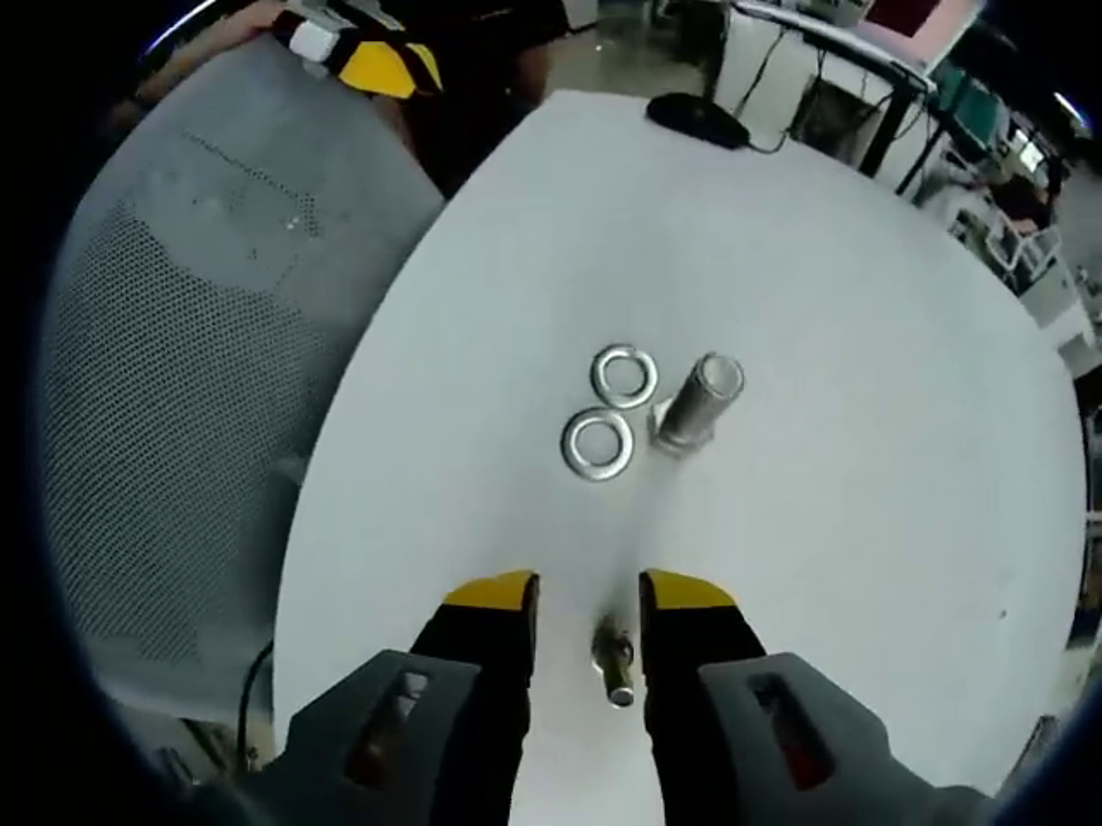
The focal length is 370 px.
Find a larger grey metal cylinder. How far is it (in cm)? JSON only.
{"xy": [698, 401], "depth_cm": 12.8}
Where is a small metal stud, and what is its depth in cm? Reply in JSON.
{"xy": [613, 665], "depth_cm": 11.6}
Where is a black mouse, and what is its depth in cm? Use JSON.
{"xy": [696, 117], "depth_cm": 25.8}
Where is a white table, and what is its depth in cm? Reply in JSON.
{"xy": [861, 345], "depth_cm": 19.8}
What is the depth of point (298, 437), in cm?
20.1
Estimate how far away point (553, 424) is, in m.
0.19
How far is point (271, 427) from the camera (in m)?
0.18
